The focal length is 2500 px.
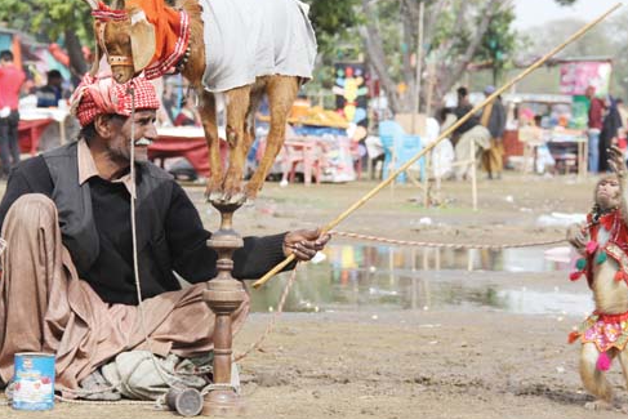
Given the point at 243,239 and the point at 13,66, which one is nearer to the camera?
the point at 243,239

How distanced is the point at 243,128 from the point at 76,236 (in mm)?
4747

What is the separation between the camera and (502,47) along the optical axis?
7108 centimetres

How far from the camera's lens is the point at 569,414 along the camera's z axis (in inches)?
407

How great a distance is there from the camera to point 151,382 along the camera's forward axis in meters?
10.2

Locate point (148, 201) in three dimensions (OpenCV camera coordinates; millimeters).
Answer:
(-705, -33, 10690)

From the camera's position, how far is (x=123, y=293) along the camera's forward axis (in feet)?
35.2

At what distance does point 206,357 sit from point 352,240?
15755 millimetres

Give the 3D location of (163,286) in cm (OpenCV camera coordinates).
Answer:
(-66, 34, 1100)

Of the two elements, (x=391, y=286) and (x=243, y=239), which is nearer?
(x=243, y=239)

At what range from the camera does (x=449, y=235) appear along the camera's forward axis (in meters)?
26.2

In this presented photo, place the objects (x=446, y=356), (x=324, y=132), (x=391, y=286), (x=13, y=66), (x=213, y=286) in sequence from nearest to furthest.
(x=213, y=286)
(x=446, y=356)
(x=391, y=286)
(x=13, y=66)
(x=324, y=132)

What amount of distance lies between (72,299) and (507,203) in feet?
91.4

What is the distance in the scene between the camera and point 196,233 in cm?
1094

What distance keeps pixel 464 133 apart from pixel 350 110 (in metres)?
16.2

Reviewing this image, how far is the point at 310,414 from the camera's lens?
32.6 ft

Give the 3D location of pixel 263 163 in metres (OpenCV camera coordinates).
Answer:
(-0.31, -0.29, 15.50)

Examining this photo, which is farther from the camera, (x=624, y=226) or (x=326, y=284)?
(x=326, y=284)

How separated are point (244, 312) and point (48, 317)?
845mm

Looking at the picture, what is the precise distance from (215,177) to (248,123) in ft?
2.84

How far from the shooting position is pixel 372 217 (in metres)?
30.1

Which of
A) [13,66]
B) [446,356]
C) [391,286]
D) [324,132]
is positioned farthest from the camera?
[324,132]

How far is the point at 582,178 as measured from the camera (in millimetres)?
56657
